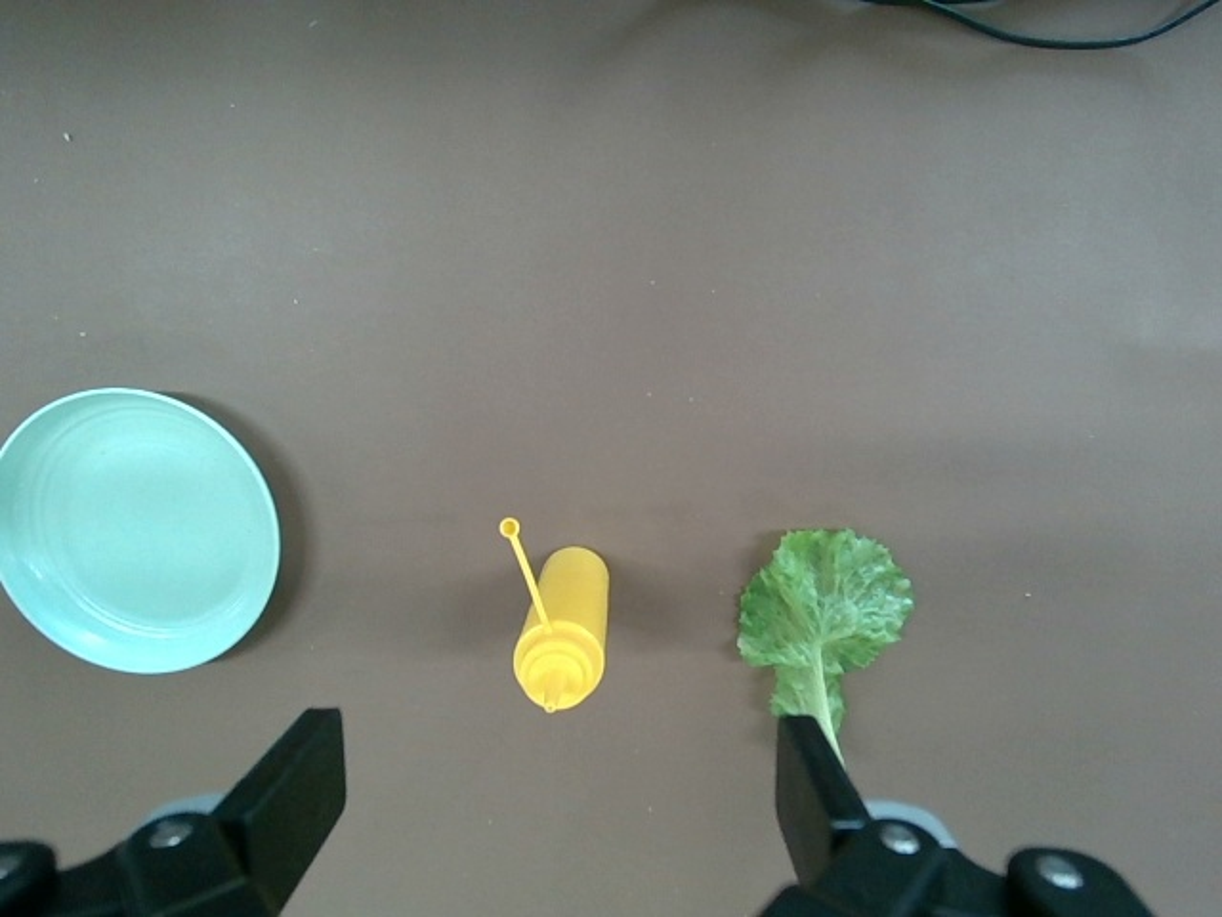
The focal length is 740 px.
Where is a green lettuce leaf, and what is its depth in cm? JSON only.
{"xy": [829, 602], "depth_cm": 50.3}
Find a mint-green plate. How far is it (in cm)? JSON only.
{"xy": [138, 514], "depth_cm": 51.4}
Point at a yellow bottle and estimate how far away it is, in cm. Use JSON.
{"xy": [562, 644], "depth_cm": 37.3}
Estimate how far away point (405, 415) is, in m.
0.504
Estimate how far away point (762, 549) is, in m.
0.517
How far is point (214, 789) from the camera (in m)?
0.554
